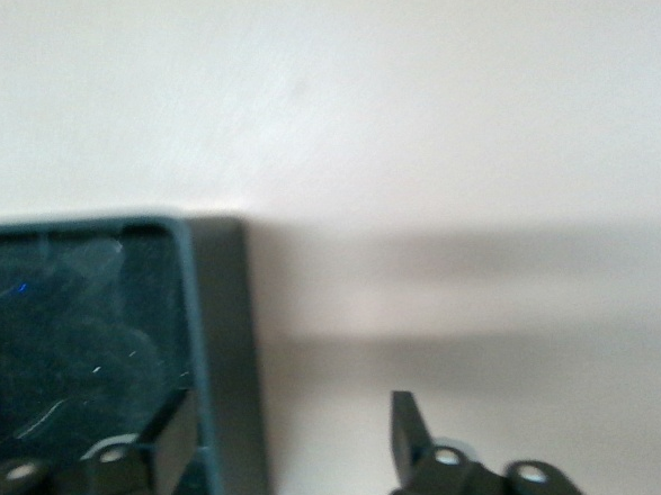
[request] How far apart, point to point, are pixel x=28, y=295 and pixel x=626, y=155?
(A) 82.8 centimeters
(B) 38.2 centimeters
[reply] (B)
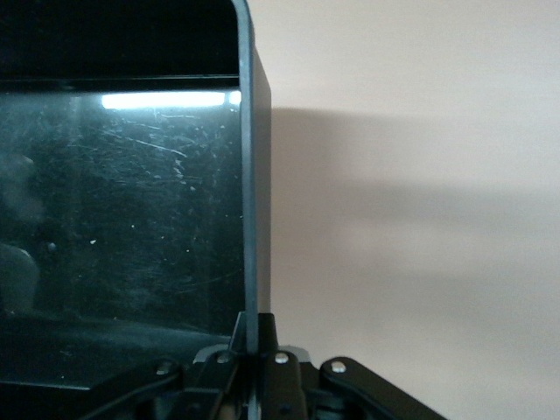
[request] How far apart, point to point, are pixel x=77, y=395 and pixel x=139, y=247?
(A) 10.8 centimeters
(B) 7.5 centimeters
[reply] (A)
